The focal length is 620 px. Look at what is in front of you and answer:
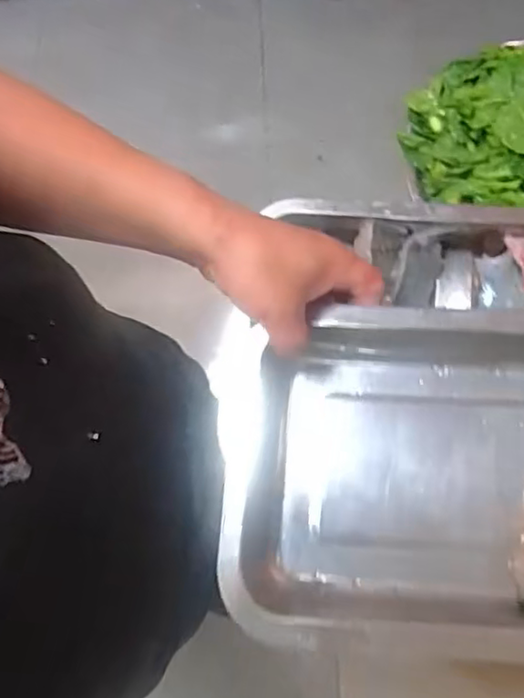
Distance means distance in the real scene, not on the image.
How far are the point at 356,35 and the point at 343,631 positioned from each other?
1519 millimetres

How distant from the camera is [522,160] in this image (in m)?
0.670

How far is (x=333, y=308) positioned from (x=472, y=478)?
14.6 cm

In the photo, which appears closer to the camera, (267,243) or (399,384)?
(267,243)

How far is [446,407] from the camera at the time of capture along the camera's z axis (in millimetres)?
440

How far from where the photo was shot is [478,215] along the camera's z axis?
0.461 metres

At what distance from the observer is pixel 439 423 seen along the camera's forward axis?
43.9 centimetres

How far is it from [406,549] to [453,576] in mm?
31

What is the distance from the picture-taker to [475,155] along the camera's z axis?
713 millimetres

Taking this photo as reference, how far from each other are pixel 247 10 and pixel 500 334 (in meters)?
1.420

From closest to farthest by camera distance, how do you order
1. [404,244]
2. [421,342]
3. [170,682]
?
[421,342], [404,244], [170,682]

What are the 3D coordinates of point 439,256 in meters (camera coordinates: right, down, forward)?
(0.142, -0.074, 0.477)

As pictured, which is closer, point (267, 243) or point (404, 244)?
point (267, 243)

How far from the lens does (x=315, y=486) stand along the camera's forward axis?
44.4 centimetres

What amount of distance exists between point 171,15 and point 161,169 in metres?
1.373

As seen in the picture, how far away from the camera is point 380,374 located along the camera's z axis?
1.471 ft

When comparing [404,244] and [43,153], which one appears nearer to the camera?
[43,153]

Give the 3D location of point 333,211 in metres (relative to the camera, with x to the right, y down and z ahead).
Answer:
(0.058, -0.111, 0.483)

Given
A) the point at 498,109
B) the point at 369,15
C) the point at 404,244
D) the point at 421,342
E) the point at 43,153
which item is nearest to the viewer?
the point at 43,153

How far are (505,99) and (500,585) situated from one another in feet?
1.724

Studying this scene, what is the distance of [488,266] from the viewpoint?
46.6cm

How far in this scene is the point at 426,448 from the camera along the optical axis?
0.438 m

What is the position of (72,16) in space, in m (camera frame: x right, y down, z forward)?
(-0.482, -0.839, 1.490)
